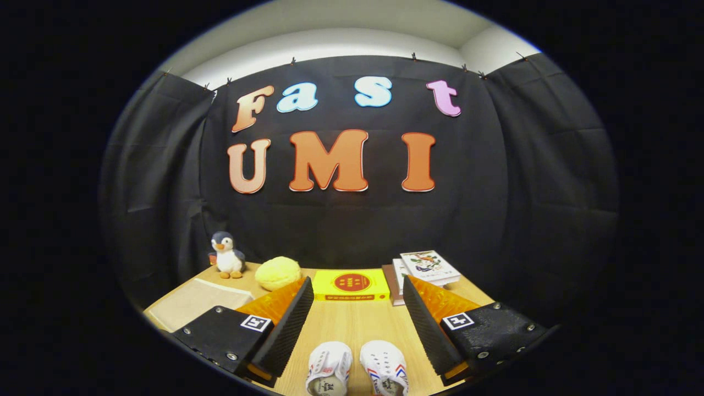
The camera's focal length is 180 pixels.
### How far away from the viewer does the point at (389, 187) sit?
around 0.788 m

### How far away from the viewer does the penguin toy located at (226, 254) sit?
around 0.570 m

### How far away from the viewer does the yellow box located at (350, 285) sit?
around 0.554 m

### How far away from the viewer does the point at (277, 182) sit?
around 0.808 m

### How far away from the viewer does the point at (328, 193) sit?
around 0.803 m

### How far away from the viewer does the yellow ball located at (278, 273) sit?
around 0.520 m

